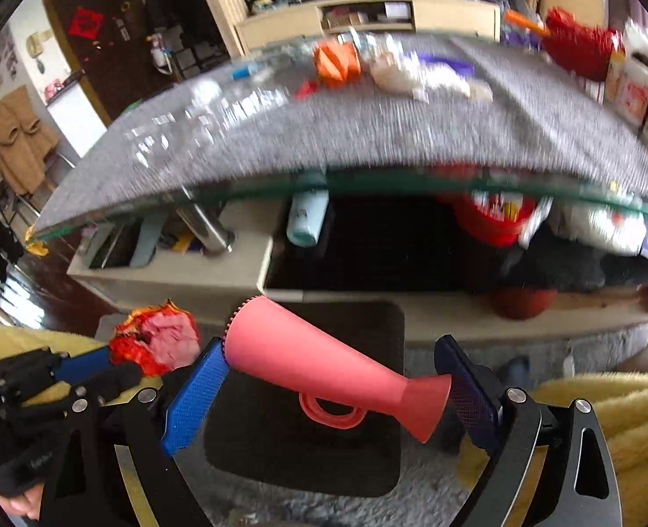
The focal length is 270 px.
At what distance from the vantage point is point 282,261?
33.3 centimetres

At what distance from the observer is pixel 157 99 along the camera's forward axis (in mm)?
439

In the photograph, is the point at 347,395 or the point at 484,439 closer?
the point at 484,439

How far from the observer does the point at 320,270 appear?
316 millimetres

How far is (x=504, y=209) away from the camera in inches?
10.02

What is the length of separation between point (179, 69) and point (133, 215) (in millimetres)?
2240

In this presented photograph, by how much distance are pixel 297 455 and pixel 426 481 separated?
286 millimetres

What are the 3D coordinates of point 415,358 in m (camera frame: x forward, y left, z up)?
(0.428, -0.158, -0.164)

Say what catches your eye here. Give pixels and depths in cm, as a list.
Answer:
- black bin (365, 321): 25.3 cm
- pink horn (330, 365): 9.4 cm

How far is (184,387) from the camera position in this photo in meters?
0.074

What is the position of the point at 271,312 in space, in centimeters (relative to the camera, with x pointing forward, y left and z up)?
(10.8, 2.1, -2.0)

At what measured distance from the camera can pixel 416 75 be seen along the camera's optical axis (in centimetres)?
16.0

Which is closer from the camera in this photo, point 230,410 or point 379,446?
point 379,446

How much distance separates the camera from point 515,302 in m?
0.293

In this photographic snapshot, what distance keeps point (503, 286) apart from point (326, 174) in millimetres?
245

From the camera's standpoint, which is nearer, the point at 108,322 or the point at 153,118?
the point at 153,118

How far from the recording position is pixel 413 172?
5.31 inches

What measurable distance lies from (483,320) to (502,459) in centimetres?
39.9
